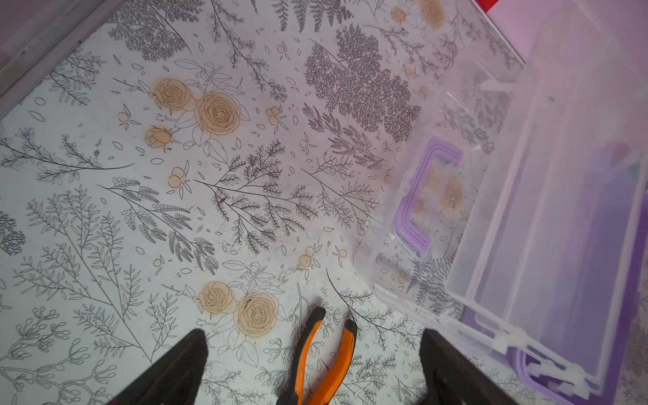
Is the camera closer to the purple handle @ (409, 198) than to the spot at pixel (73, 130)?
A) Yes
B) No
B
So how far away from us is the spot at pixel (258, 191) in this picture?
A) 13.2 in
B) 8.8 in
B
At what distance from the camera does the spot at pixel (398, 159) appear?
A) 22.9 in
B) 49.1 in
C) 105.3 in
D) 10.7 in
D
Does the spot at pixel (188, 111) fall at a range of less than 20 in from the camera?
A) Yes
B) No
A
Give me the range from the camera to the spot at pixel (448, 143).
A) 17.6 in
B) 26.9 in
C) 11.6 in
C
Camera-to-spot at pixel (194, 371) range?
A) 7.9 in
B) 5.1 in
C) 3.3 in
C
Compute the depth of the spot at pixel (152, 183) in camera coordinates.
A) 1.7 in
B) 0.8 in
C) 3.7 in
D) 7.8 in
D
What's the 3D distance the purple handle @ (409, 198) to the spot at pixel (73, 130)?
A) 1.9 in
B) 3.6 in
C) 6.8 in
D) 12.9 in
D
